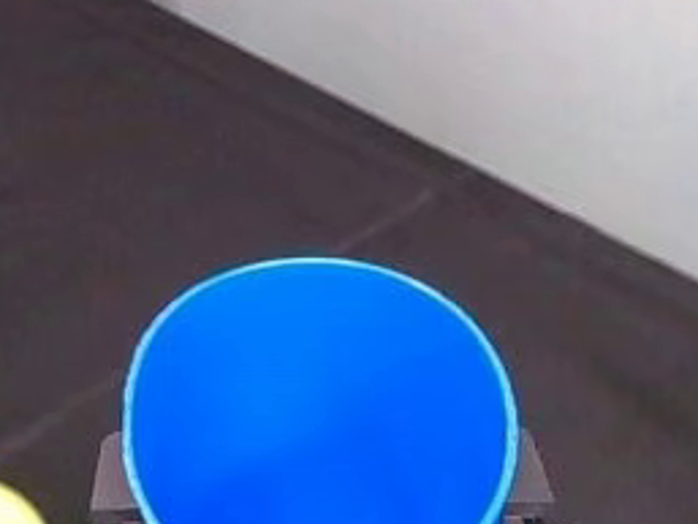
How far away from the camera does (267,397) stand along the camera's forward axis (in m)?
0.19

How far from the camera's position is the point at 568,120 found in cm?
87.9

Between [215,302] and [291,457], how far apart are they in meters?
0.04

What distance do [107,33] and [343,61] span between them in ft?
1.17

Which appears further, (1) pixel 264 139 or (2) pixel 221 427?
(1) pixel 264 139

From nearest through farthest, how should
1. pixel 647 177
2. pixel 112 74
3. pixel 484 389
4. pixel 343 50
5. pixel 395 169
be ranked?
pixel 484 389, pixel 395 169, pixel 112 74, pixel 647 177, pixel 343 50

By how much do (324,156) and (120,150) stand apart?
0.378 ft

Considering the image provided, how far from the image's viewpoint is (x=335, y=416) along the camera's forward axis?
194mm

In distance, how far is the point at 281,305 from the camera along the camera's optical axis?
181mm

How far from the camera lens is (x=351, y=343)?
185mm

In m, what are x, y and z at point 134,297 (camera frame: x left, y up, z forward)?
(0.098, -0.016, 0.486)

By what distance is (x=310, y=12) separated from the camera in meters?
1.03

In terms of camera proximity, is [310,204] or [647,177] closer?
[310,204]

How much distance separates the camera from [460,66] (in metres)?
0.93

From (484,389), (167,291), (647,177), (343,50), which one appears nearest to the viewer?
(484,389)

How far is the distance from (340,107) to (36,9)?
0.779ft

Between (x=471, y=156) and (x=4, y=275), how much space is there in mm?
556

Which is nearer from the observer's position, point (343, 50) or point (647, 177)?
point (647, 177)

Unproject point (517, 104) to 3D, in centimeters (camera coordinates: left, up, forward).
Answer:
(-14.0, 13.4, 90.6)

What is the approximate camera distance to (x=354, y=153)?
615 mm

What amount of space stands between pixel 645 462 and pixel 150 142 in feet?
1.02

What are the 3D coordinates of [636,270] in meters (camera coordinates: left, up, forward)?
(-0.143, -0.003, 0.554)

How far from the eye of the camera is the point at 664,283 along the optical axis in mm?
546
